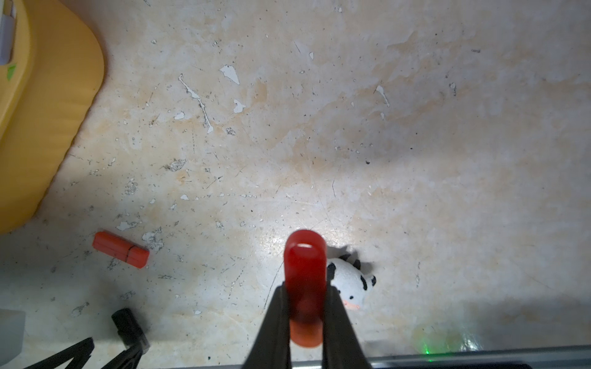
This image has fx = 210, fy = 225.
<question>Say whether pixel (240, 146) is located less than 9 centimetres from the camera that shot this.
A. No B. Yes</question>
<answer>A</answer>
